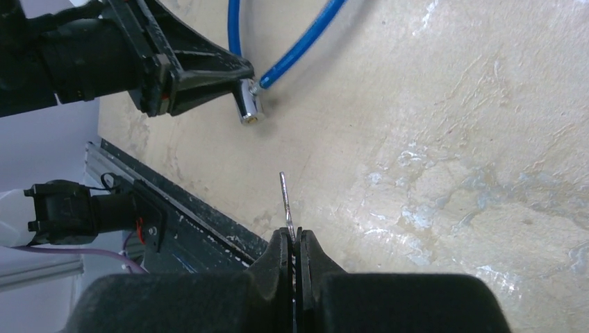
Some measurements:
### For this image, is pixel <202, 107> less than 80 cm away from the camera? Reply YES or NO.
YES.

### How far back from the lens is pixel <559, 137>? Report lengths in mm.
Approximately 171 mm.

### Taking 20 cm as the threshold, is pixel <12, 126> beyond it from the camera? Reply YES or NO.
YES.

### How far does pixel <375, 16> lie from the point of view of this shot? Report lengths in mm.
Approximately 240 mm.

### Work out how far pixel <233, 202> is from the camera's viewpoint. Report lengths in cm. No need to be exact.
Approximately 36 cm.

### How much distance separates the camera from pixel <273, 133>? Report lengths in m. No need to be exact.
Approximately 0.32 m.

